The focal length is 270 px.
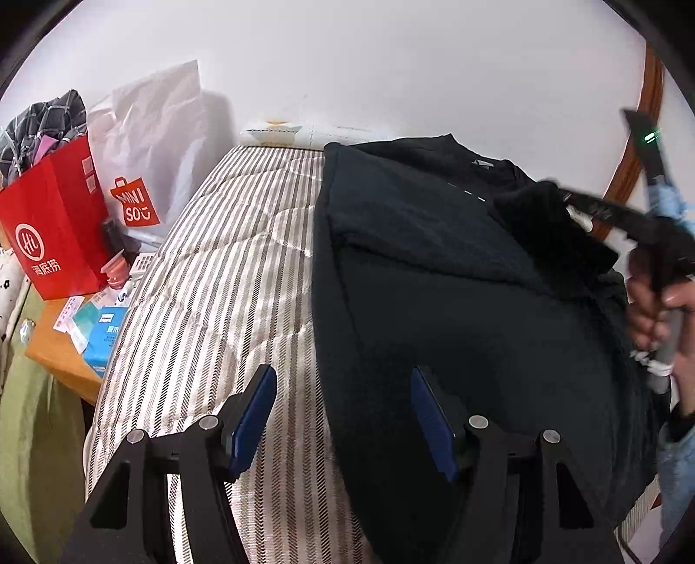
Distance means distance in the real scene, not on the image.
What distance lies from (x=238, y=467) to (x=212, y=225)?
22.0 cm

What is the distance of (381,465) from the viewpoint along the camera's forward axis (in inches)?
4.61

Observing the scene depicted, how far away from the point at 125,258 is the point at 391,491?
0.524m

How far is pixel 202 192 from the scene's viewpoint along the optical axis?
0.261m

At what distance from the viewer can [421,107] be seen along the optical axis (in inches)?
14.59

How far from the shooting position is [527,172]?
0.451 metres

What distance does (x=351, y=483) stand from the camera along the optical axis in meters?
0.109

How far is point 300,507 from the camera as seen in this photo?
3.91 inches

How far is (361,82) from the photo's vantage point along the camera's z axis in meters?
0.337

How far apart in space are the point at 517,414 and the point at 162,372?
0.761 feet

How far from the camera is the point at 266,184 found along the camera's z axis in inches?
11.27

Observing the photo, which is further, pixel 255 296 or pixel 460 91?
pixel 460 91

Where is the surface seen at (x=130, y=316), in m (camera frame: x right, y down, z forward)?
(-0.154, 0.011, 0.148)

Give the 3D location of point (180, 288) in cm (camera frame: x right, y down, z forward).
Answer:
(-12.1, -0.9, 17.2)

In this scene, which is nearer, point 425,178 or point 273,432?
point 273,432

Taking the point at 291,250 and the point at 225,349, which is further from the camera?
the point at 291,250

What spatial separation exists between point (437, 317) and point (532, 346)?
98 mm

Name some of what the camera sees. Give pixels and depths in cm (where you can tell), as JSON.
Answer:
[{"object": "striped mattress", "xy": [226, 295], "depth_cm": 17.5}, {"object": "black sweatshirt", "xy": [456, 303], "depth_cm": 20.3}, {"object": "red bag", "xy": [57, 226]}]
